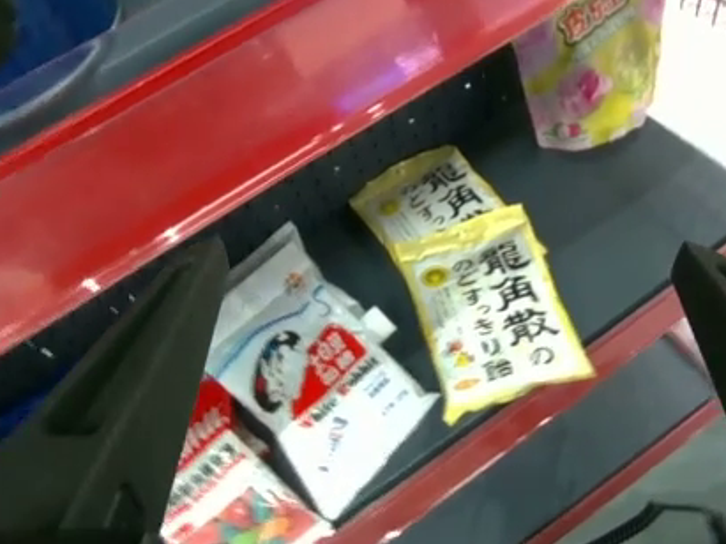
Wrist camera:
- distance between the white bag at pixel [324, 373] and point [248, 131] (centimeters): 38
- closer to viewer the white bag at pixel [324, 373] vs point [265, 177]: point [265, 177]
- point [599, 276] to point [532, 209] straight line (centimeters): 10
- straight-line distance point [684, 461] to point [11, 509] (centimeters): 103
